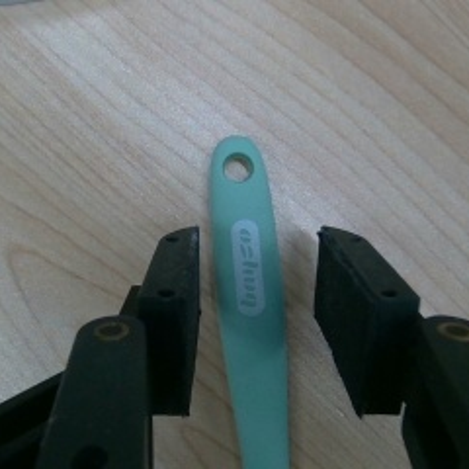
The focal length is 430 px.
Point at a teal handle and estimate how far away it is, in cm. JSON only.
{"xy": [249, 284], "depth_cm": 11.1}
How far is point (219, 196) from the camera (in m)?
0.11
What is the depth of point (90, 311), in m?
0.12
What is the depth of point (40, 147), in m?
0.12
